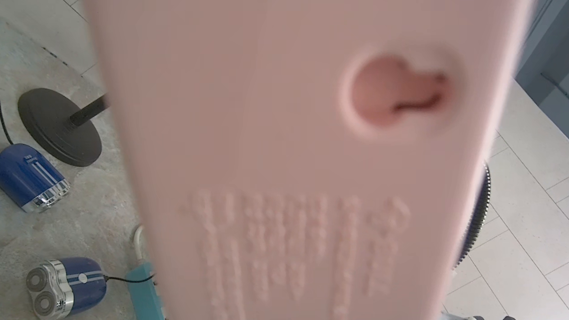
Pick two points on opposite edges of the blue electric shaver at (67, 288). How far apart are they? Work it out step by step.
Physical size ≈ 5.3 cm
Edge pixels: (59, 259), (75, 313)
Apparent size = √((75 − 59)² + (313 − 259)²) = 56 px
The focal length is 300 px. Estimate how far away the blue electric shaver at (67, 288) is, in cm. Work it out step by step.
Depth = focal length × physical size / apparent size = 300 × 5.3 / 56 = 28.4 cm
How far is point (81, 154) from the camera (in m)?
0.417
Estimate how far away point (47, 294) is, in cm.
29.0
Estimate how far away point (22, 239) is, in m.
0.295
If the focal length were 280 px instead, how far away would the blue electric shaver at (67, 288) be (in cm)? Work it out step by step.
Depth = focal length × physical size / apparent size = 280 × 5.3 / 56 = 26.5 cm
